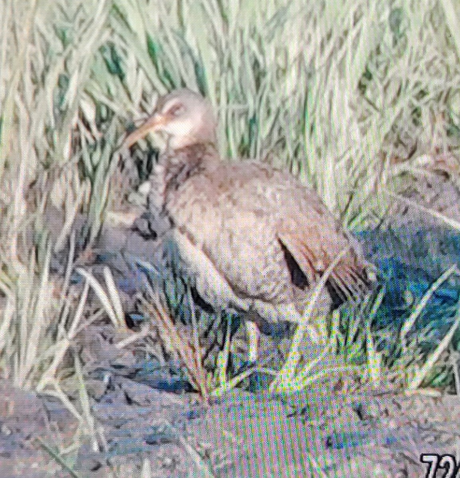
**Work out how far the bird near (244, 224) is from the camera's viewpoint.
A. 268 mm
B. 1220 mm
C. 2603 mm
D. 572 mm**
B.

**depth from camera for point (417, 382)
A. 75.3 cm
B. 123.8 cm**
B.

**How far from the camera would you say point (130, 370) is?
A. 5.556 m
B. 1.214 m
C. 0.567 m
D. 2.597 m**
B.

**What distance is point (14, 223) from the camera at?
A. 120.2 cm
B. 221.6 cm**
A.

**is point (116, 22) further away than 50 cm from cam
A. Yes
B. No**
A.

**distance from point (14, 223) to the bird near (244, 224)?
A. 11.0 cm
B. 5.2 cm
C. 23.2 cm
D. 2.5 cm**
C.

